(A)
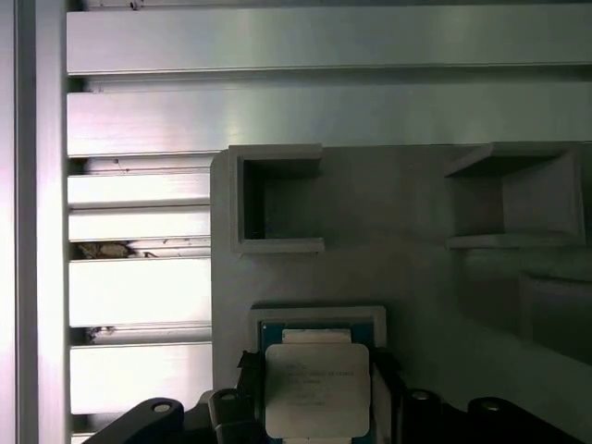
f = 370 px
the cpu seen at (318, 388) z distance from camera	14.4 cm.
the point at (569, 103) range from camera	17.7 cm.
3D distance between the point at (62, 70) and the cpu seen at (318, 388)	18.7 cm.
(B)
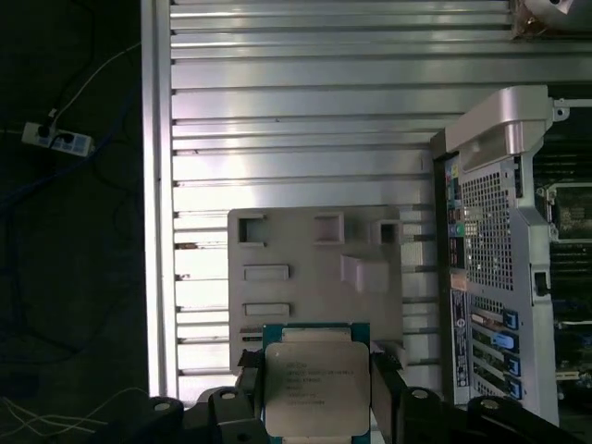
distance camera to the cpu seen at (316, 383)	14.3 cm.
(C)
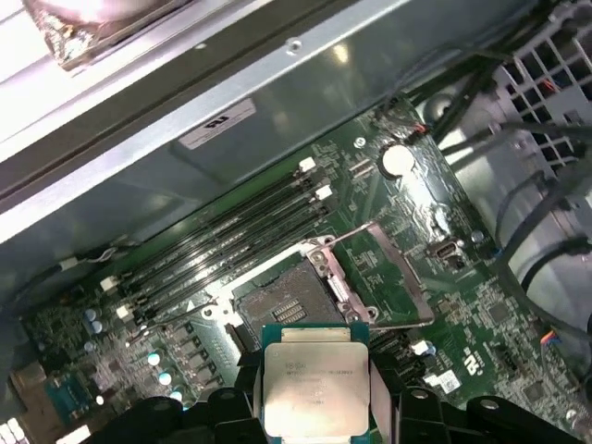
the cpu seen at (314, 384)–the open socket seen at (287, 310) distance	10.2 cm.
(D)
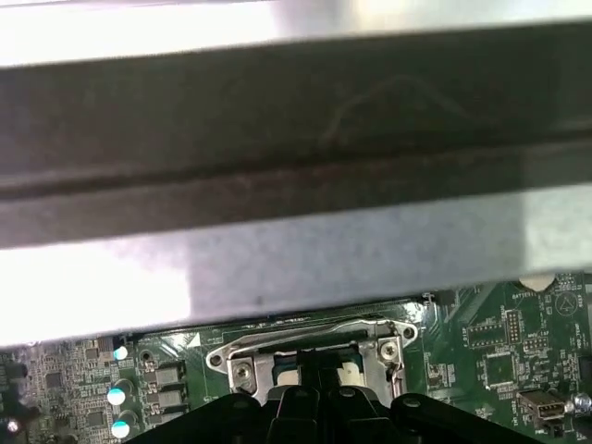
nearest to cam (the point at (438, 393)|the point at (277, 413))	The point at (277, 413).
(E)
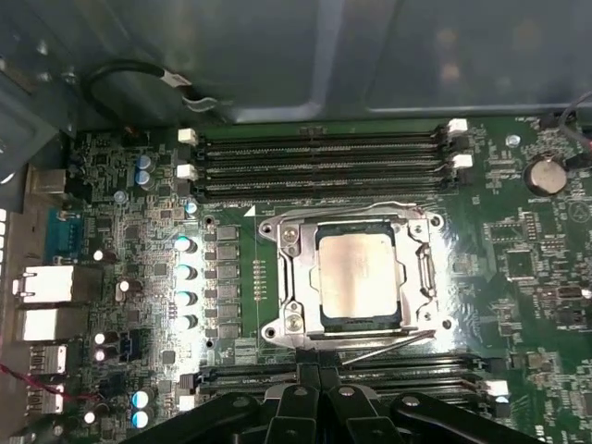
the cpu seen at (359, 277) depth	19.3 cm.
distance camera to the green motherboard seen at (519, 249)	20.5 cm.
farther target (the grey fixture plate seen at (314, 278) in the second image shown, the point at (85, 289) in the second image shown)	The point at (85, 289) in the second image shown.
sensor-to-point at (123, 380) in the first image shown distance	16.8 cm.
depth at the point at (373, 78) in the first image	17.7 cm.
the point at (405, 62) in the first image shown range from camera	17.6 cm.
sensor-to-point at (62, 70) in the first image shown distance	17.4 cm.
